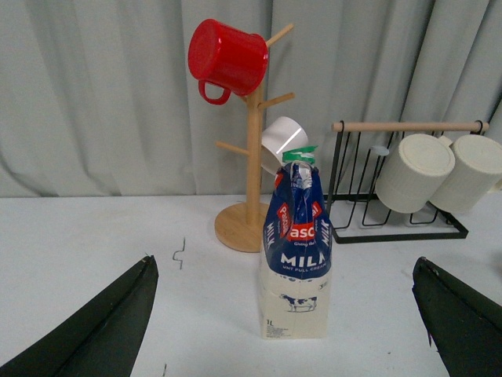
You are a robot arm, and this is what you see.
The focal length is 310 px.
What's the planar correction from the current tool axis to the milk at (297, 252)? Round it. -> Right: 3 cm; down: 11 cm.
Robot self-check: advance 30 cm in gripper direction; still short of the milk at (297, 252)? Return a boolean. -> False
